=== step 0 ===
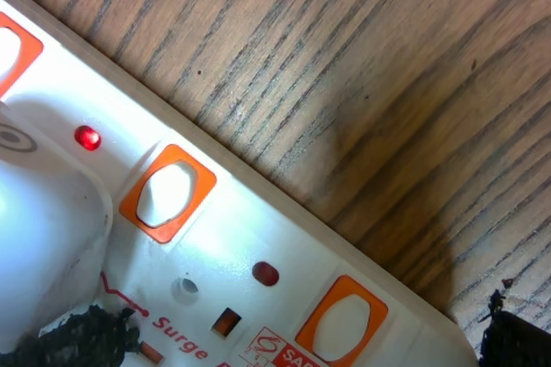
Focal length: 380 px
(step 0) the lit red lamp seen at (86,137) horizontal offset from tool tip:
left 54 mm
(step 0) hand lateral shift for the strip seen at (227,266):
left 19 mm
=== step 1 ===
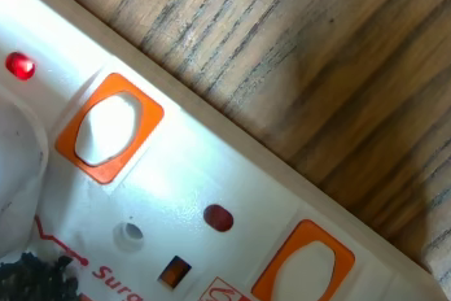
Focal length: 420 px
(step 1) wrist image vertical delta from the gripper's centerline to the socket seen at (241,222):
up 13 mm
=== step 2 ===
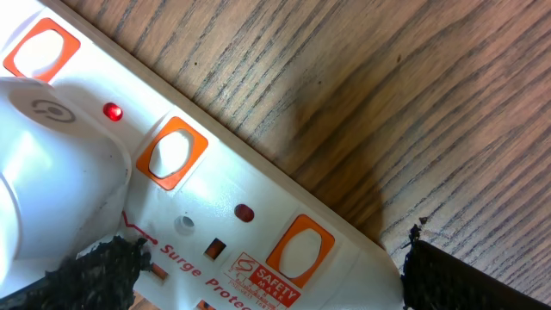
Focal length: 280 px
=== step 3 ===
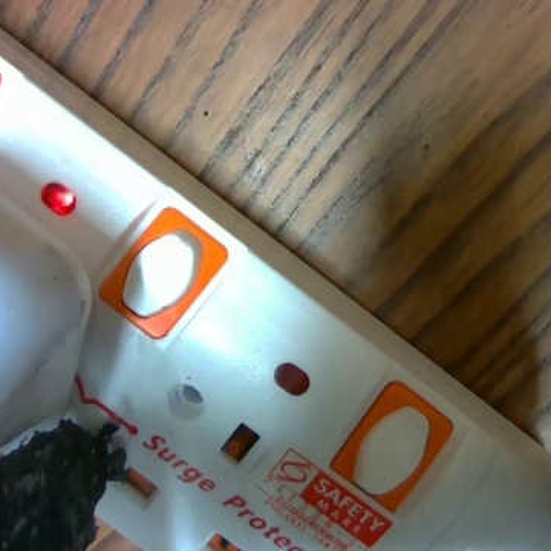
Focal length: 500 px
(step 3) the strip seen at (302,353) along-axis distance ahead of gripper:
8 mm
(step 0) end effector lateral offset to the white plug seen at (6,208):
left 51 mm
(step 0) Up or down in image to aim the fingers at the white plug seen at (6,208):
up
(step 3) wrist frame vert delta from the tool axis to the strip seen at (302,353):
up 18 mm
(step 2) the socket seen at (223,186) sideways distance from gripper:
left 17 mm
